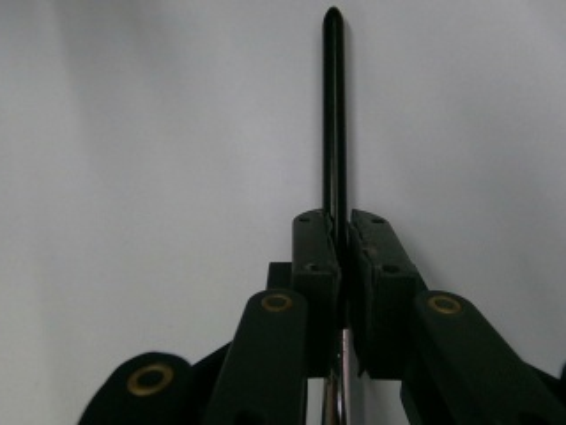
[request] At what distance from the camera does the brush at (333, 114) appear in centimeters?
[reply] 12.1
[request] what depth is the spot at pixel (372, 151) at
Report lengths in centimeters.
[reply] 12.1
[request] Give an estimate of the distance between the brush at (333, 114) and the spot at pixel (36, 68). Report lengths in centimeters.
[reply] 11.8
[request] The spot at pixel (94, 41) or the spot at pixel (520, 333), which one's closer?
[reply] spot at pixel (520, 333)
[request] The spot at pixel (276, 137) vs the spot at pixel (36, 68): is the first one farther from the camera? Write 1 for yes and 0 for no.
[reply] 0
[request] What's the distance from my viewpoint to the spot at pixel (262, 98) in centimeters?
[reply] 13.3
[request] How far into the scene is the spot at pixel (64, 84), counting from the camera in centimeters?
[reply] 14.8
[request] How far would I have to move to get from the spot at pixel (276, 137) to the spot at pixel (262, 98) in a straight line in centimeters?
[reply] 1.6
